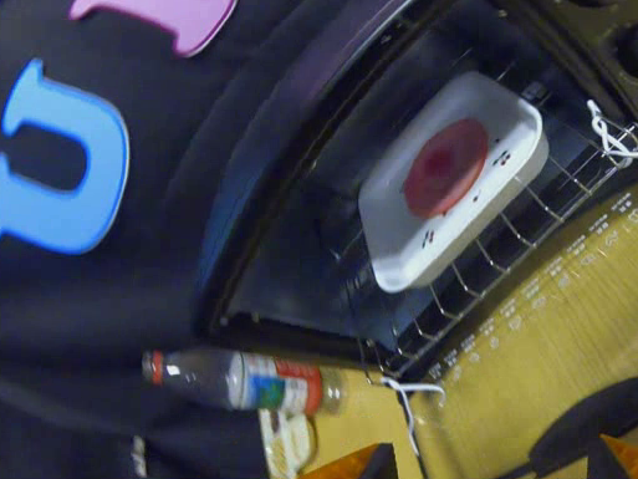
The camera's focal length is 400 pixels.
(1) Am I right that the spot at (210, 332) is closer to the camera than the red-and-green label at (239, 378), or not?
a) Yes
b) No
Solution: a
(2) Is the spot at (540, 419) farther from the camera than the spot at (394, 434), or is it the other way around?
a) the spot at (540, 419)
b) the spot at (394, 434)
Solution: b
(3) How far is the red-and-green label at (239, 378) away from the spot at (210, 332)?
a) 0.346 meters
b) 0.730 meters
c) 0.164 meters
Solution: c
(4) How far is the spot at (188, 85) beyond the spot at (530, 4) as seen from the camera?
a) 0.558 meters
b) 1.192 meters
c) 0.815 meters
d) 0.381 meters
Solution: d
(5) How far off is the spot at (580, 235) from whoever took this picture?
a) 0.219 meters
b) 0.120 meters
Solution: a
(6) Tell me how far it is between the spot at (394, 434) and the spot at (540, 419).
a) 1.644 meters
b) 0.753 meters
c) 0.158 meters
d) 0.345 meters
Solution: c
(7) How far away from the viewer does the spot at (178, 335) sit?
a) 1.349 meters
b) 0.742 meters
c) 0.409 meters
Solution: b
